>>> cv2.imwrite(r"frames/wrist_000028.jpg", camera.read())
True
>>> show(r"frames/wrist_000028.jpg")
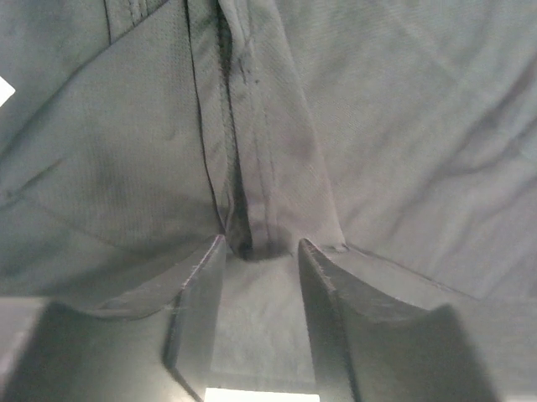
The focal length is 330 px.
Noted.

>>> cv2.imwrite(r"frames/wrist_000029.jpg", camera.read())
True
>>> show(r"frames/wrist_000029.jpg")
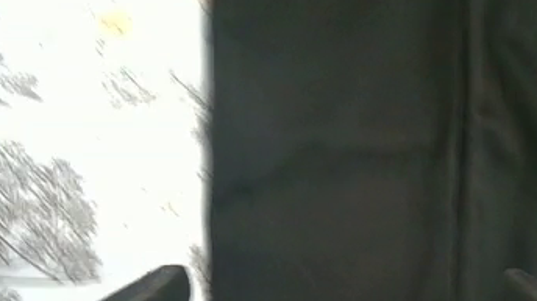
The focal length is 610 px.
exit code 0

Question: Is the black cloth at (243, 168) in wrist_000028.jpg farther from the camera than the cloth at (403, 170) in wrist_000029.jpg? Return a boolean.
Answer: False

